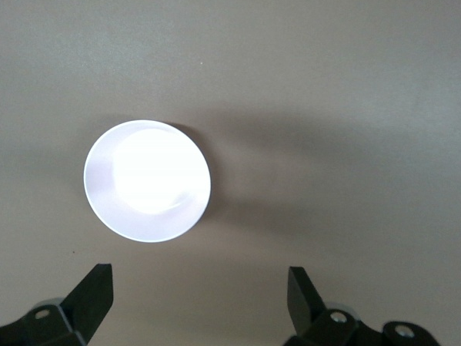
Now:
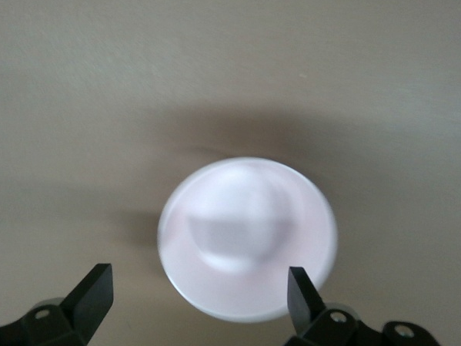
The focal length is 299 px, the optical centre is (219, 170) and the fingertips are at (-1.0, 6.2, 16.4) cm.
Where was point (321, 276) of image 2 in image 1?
[202, 212]
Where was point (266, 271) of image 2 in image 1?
[174, 212]
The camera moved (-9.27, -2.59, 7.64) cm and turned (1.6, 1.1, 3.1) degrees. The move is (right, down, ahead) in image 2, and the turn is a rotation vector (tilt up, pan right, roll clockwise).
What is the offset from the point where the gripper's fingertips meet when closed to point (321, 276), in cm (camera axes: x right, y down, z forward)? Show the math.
Same point in image 1: (202, 212)
Lens distortion: small
With the camera's turn undone = (202, 212) rotated by (-1.6, -1.1, -3.1) degrees = (199, 222)
Disparity in x = 199 - 321 = -122 px
Pixels from centre = 199 - 219 = -20 px
Depth = (focal length * move right - pixels from centre * move ahead) / disparity = (299 * (-9.27) - (-20) * 7.64) / (-122) = (-2771.73 - (-152.8)) / (-122) = -2618.93 / (-122) = 21.5 cm
Right of the camera = (x - centre x) * depth / focal length = (321 - 219) * 21.5 / 299 = 7.3 cm
Down from the camera = (y - centre y) * depth / focal length = (276 - 170) * 21.5 / 299 = 7.6 cm
From the fingertips = (right, down, depth) - fingertips = (7.3, 7.6, 21.5) - (-1.0, 6.2, 16.4) = (8.3, 1.4, 5.1) cm
Would closing now pinch that exact spot? no
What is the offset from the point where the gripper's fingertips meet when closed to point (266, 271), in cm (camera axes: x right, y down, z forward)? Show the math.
Same point in image 1: (174, 212)
Lens distortion: small
With the camera's turn undone = (174, 212) rotated by (-1.6, -1.1, -3.1) degrees = (170, 223)
Disparity in x = 170 - 266 = -96 px
Pixels from centre = 170 - 219 = -49 px
Depth = (focal length * move right - pixels from centre * move ahead) / disparity = (299 * (-9.27) - (-49) * 7.64) / (-96) = (-2771.73 - (-374.36)) / (-96) = -2397.37 / (-96) = 25.0 cm
Right of the camera = (x - centre x) * depth / focal length = (266 - 219) * 25.0 / 299 = 3.9 cm
Down from the camera = (y - centre y) * depth / focal length = (271 - 170) * 25.0 / 299 = 8.4 cm
From the fingertips = (right, down, depth) - fingertips = (3.9, 8.4, 25.0) - (-1.0, 6.2, 16.4) = (4.9, 2.2, 8.6) cm
Would closing now pinch that exact spot? no
